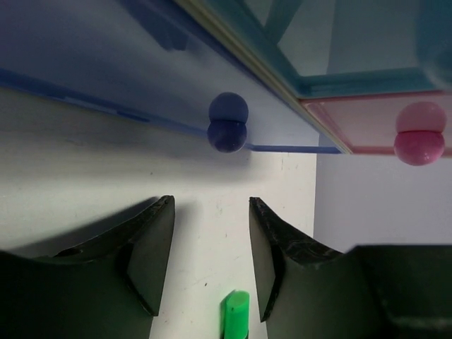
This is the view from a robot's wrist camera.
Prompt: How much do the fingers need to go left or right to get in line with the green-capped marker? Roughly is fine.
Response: 2 cm to the right

